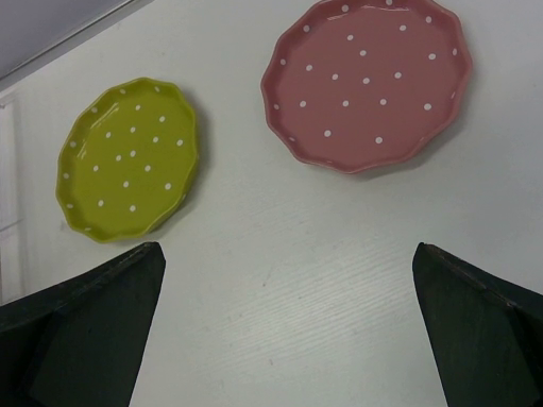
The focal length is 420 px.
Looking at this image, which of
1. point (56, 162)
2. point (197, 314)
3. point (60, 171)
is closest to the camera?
point (197, 314)

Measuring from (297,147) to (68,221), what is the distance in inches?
10.72

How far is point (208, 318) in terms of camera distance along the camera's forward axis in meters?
0.40

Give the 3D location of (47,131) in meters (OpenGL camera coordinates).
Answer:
(-0.299, 0.097, -0.562)

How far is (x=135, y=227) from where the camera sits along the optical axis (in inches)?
17.90

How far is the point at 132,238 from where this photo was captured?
46.1cm

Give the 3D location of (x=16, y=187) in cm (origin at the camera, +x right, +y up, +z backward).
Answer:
(-33.5, 2.1, -55.7)

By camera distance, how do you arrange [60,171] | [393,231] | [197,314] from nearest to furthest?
[393,231] < [197,314] < [60,171]

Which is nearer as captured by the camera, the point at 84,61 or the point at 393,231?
the point at 393,231

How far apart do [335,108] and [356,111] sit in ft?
0.07

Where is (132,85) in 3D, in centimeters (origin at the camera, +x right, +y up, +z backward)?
(-16.4, 14.0, -49.5)

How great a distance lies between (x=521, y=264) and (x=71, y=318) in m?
0.33

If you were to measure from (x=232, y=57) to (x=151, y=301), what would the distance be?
0.39 meters

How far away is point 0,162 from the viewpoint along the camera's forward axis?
582mm

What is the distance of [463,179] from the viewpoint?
1.134 feet

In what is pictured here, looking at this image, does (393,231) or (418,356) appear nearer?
(418,356)

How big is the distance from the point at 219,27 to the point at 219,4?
0.03 m

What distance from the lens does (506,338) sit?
0.08 m

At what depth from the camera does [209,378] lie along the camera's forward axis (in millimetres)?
388

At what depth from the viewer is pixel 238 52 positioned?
1.547ft

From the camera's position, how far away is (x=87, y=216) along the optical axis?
0.48 metres

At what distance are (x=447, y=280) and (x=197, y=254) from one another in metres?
0.34

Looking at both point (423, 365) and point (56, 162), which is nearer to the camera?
point (423, 365)
